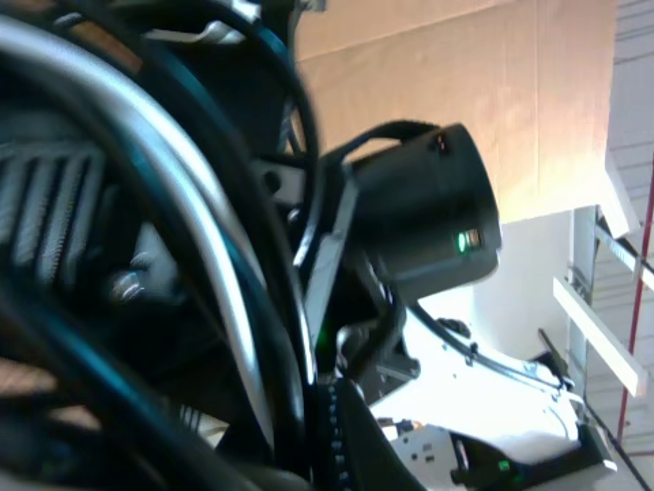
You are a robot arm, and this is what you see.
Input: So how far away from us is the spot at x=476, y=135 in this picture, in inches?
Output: Depth: 33.0 in.
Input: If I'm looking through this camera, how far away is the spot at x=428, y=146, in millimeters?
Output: Estimated at 171 mm.
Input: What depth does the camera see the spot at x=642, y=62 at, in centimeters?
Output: Around 295.3 cm.
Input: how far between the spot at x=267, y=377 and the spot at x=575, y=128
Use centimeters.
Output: Straight line: 91.7 cm.
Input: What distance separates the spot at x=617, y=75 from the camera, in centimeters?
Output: I'd say 299.2 cm.
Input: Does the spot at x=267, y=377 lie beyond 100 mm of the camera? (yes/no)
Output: No
